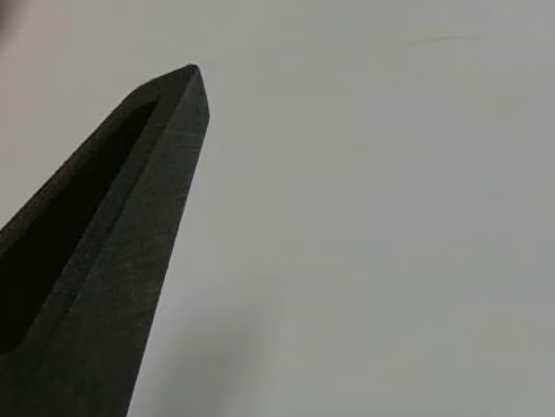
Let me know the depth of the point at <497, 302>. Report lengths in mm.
211
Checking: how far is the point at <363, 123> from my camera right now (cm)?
26.6
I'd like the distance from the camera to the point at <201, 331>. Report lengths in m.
0.226
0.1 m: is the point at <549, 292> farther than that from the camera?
Yes.
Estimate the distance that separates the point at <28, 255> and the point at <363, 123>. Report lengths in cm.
18.4
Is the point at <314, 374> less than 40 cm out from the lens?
Yes.
